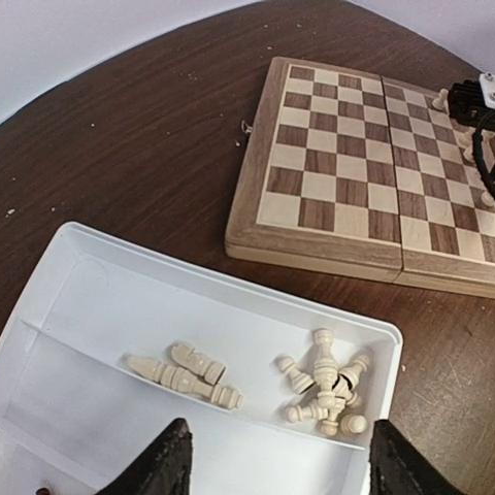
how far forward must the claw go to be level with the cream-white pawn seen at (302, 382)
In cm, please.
10.8cm
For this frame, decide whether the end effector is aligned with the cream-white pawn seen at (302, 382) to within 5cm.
No
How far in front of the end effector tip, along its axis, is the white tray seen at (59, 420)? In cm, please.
7.1cm
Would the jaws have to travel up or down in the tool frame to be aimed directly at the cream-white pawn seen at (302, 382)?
Down
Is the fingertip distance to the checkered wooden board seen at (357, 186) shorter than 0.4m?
Yes
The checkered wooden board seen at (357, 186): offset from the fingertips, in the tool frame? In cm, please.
Right by 6.7cm, up by 2.1cm and forward by 24.1cm
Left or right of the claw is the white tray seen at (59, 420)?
Left
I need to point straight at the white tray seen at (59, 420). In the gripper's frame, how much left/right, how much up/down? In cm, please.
Left by 16.3cm and down by 10.5cm
